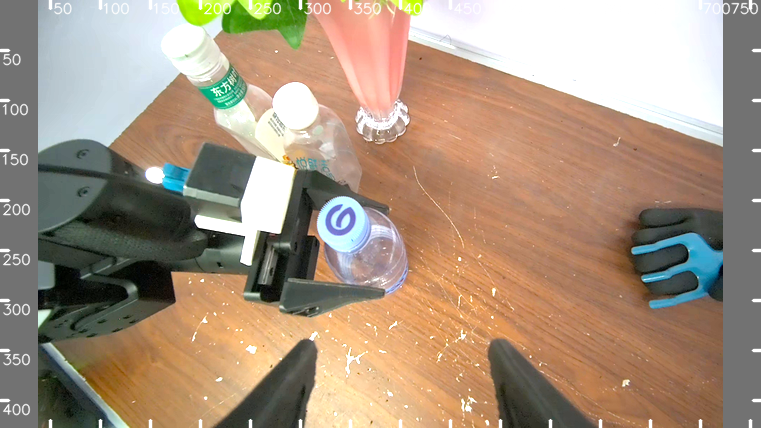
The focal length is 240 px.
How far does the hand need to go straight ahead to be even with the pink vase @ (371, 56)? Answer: About 243 mm
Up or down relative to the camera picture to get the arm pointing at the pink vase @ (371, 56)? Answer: Up
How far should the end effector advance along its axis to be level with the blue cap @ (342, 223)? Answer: About 87 mm
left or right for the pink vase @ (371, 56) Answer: Left
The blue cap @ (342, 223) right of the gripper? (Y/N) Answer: N
